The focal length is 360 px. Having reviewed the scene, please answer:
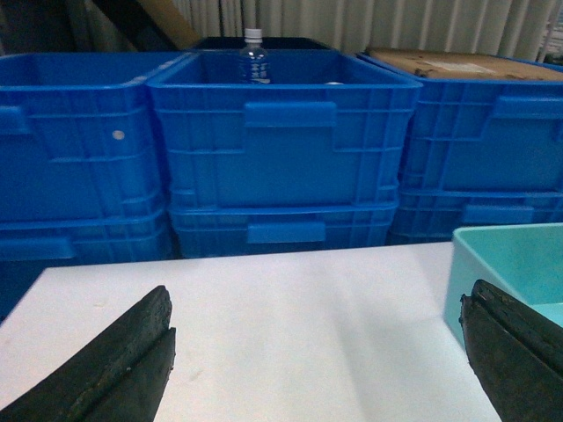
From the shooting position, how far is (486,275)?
0.287 m

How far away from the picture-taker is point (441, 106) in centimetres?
46.6

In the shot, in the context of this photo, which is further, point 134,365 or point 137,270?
point 137,270

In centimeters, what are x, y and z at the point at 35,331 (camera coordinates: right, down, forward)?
(-26.3, 11.7, 36.3)

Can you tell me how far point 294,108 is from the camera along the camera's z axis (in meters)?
0.400

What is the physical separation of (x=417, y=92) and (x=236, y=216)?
0.273 metres

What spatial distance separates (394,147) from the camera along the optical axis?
0.455m

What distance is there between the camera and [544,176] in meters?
0.525

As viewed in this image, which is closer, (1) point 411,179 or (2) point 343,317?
(2) point 343,317

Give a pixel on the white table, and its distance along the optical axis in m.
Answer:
[265,316], 0.385 m

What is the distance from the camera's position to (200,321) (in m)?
0.376

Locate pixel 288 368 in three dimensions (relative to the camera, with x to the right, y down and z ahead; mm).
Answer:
(-2, 138, 325)

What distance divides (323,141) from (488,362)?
373 mm

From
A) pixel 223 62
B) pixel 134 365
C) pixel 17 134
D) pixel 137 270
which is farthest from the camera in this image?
pixel 223 62

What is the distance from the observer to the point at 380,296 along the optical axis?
1.343ft

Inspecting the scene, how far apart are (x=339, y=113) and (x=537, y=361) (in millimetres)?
378

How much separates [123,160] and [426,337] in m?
0.381

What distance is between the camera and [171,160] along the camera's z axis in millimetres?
437
